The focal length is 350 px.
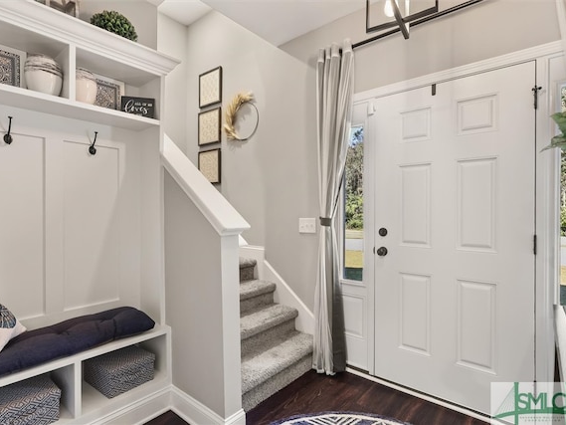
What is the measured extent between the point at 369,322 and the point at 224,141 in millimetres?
2133

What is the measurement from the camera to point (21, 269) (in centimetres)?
183

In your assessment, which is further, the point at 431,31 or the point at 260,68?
the point at 260,68

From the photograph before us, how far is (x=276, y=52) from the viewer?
9.99 feet

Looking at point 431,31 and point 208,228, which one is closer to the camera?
point 208,228

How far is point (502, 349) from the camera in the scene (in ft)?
6.78

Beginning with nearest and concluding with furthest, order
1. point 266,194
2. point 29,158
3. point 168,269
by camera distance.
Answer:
point 29,158, point 168,269, point 266,194

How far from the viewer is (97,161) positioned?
213 cm

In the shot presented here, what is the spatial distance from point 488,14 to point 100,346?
291cm

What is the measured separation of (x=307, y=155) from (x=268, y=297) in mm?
1237

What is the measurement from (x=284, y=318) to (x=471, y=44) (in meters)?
2.27

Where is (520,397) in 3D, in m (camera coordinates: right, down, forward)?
(1.37, 1.07, 2.05)

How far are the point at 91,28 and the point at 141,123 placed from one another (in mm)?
558

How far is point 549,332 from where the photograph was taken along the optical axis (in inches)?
76.6

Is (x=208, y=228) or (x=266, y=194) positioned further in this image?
(x=266, y=194)

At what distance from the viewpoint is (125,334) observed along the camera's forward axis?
1937 millimetres

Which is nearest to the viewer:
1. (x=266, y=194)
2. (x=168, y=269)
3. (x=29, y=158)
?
(x=29, y=158)

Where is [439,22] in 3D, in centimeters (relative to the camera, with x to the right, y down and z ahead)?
(99, -121, 226)

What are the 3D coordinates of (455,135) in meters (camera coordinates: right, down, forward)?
(1.07, -0.48, 2.20)

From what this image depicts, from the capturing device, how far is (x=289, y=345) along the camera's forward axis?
8.64ft

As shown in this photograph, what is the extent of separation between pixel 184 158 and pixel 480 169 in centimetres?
183

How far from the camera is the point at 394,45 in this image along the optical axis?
2426 millimetres

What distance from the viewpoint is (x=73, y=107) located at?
1822mm
